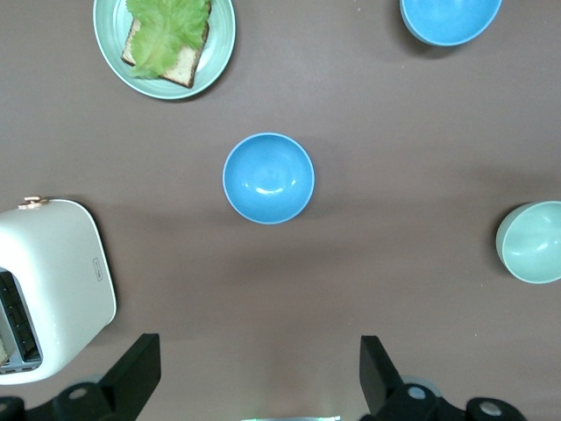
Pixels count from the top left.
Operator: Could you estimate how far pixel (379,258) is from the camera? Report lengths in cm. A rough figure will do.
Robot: 58
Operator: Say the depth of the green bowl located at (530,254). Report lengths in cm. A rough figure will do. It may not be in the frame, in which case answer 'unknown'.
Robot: 57
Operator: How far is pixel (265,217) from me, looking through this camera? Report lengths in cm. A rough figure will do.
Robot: 52
